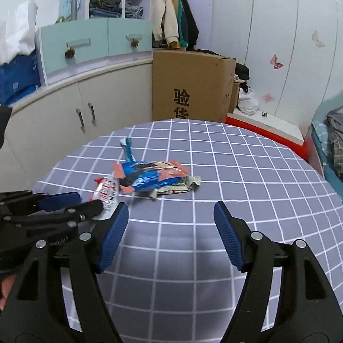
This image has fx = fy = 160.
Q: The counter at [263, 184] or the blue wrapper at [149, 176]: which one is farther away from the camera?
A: The counter
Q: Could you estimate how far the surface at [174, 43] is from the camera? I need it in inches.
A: 33.7 inches
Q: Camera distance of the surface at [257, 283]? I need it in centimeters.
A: 4.5 centimeters
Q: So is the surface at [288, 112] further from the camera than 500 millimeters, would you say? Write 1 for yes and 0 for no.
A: 1
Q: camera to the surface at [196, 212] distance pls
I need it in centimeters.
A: 18.8 centimeters
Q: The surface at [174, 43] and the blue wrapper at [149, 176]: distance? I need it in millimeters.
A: 1107 millimeters
